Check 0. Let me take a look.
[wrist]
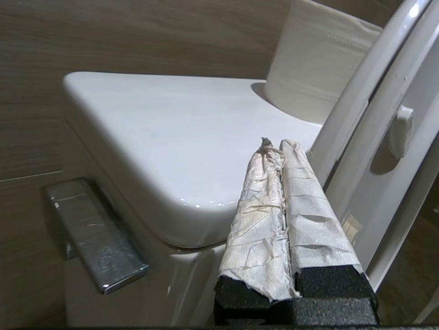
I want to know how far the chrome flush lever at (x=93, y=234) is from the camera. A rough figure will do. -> Estimated at 17 cm.
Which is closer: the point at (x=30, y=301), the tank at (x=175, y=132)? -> Closer: the tank at (x=175, y=132)
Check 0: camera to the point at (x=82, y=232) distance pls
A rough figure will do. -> 17 cm, roughly.
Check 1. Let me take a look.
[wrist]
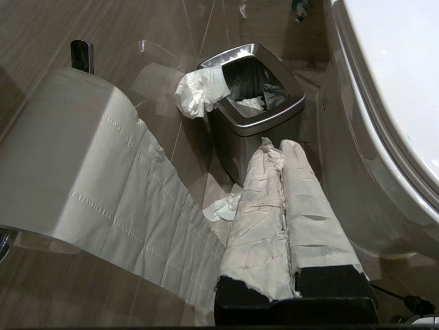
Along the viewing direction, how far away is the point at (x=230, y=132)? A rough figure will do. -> That's 61 cm.
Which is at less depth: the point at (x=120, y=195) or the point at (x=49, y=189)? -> The point at (x=49, y=189) is closest.
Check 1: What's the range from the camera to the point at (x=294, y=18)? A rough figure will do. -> Looks like 95 cm.
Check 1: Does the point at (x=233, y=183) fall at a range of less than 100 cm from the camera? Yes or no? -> yes
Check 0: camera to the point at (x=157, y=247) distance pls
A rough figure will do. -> It's 16 cm away.
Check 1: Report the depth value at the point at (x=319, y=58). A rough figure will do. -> About 106 cm from the camera.
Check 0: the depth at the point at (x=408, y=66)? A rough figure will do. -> I'd estimate 13 cm.
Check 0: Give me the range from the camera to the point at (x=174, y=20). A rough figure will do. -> 37 cm from the camera.
